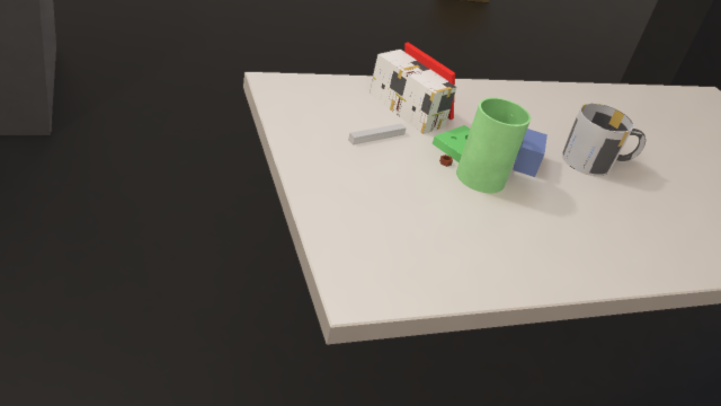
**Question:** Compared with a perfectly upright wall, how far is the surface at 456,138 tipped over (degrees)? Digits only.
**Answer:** 89

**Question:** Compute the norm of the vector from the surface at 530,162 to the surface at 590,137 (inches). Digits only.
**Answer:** 3.9

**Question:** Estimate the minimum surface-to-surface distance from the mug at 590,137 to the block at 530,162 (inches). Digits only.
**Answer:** 1.6

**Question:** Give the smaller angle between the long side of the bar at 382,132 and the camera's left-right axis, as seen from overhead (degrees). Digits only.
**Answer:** 33

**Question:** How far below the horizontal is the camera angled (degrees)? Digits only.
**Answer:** 37

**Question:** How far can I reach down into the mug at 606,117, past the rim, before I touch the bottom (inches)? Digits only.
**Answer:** 3.0

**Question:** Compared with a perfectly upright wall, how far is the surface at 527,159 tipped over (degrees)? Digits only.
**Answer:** 0

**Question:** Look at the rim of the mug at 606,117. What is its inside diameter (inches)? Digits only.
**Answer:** 3.0

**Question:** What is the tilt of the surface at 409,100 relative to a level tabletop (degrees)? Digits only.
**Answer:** 90

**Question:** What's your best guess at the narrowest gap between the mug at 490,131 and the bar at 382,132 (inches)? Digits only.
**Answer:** 3.9

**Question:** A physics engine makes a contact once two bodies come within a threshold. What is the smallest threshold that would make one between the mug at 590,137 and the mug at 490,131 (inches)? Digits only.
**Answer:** 3.9

